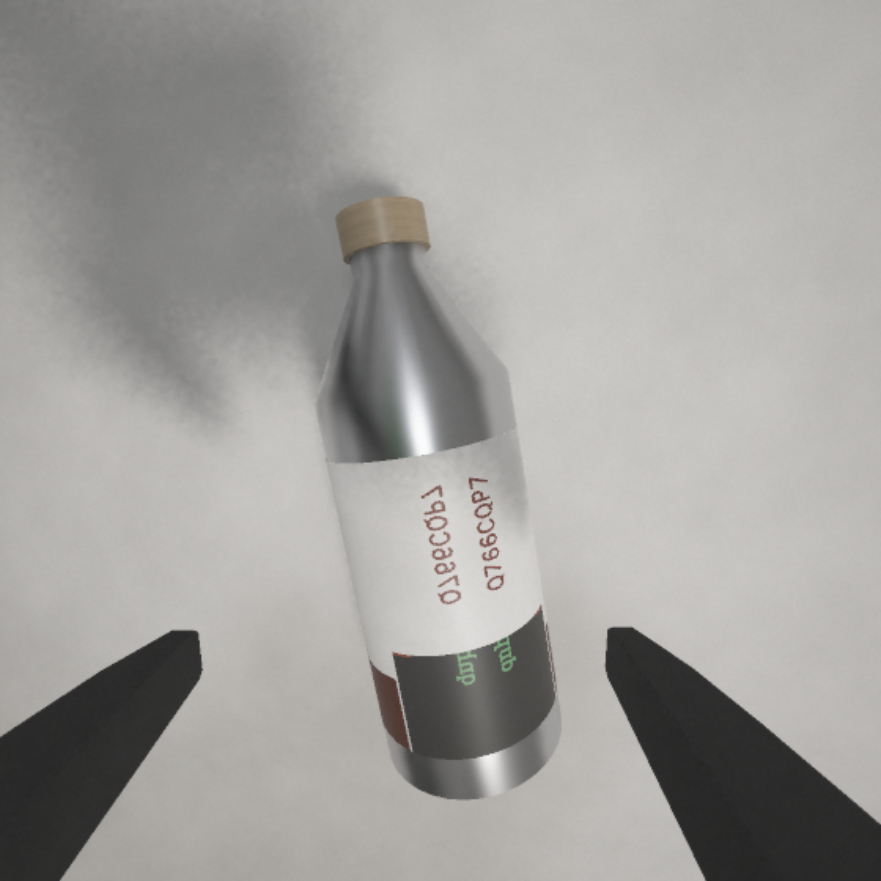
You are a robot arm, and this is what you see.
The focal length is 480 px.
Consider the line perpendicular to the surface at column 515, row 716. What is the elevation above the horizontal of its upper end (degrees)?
~58 degrees
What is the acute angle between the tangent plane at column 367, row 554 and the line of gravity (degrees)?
~55 degrees
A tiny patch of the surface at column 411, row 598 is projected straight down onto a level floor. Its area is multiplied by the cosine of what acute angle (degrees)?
~11 degrees
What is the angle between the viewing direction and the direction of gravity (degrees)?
~11 degrees
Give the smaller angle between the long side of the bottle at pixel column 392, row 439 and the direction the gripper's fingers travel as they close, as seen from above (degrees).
~80 degrees
